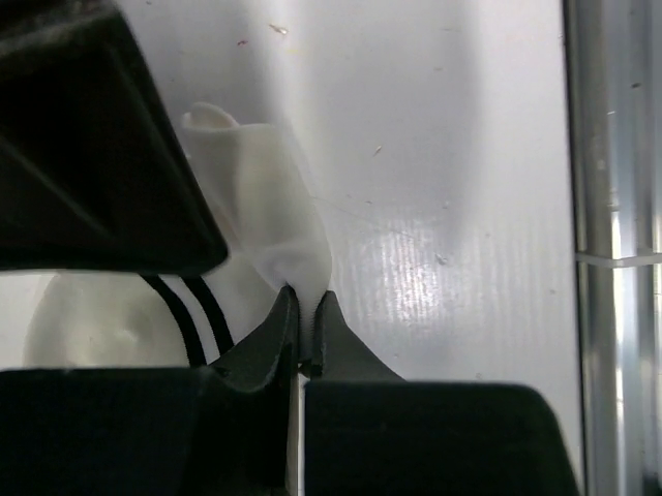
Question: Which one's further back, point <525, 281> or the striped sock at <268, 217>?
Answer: point <525, 281>

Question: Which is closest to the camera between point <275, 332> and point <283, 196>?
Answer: point <275, 332>

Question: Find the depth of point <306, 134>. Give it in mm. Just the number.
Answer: 155

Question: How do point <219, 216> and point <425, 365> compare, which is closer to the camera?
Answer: point <219, 216>

